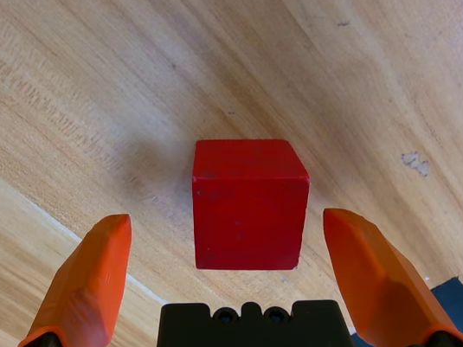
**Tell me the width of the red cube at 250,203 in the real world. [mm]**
Somewhere near 39 mm.

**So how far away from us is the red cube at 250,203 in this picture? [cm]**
Somewhere near 11.7 cm.

